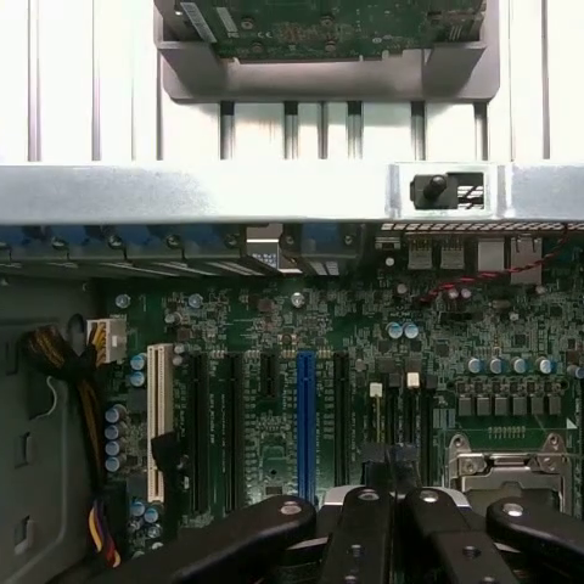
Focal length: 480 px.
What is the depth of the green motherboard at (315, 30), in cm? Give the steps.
Physical span ≈ 15.0 cm
Opposite edges: (195, 30), (479, 30)
Apparent span = 479 − 195 = 284 px
Depth = focal length × physical span / apparent span = 480 × 15.0 / 284 = 25.4 cm
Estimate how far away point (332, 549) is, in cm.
8.2
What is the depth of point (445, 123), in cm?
29.8
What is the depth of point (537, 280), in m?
0.253
